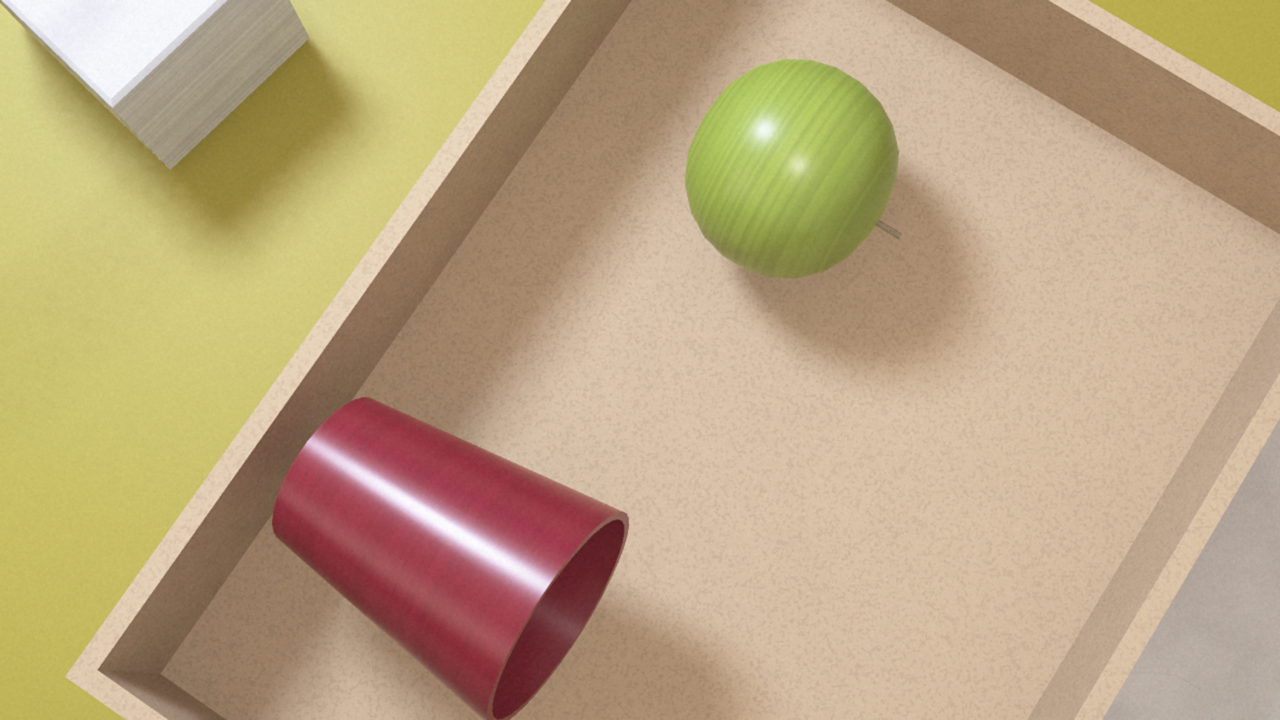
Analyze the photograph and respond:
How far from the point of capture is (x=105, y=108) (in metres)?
0.686

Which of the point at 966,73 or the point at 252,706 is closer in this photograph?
the point at 252,706

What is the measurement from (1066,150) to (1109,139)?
0.060 feet

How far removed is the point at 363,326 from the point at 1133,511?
302 mm

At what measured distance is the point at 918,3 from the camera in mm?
671

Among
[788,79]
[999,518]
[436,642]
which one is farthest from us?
[999,518]

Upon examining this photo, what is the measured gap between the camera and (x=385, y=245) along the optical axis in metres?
0.593

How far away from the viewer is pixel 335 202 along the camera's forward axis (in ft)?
2.218

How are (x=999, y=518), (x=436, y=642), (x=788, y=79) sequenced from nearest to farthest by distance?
(x=436, y=642) < (x=788, y=79) < (x=999, y=518)

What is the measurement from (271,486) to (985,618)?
0.275 m

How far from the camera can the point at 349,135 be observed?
2.237 ft

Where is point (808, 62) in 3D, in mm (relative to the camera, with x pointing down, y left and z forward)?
(-110, -62, 612)

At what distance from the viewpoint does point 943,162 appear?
0.671 metres

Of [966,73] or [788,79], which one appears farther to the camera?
[966,73]

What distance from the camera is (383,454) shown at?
1.838ft

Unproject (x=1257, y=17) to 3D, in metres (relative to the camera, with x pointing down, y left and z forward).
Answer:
(-0.141, -0.255, 0.686)

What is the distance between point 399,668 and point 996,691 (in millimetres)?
227

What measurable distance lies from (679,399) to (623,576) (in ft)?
0.238

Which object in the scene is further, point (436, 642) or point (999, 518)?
point (999, 518)

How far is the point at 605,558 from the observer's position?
59.9 cm

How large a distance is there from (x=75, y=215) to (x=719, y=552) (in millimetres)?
295

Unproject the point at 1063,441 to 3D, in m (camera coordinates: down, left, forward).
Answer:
(0.032, -0.165, 0.647)

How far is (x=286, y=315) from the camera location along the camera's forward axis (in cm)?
66.7
